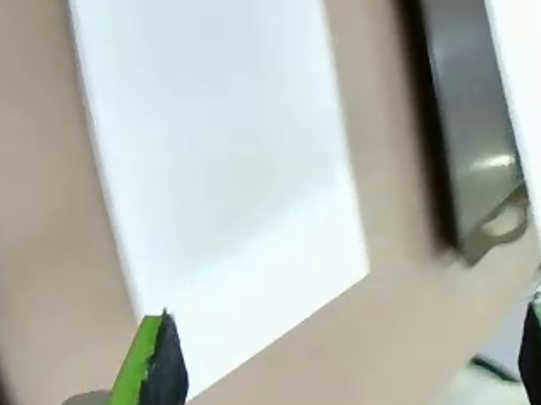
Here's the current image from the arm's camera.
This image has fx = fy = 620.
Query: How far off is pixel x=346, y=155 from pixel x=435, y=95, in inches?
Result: 5 inches
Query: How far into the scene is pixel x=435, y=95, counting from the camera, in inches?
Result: 22 inches
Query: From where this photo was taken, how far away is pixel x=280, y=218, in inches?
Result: 17 inches
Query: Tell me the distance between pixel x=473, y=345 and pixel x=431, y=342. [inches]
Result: 4 inches
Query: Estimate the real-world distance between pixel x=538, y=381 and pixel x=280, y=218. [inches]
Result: 12 inches
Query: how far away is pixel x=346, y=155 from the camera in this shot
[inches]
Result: 19 inches
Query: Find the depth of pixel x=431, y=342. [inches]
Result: 23 inches
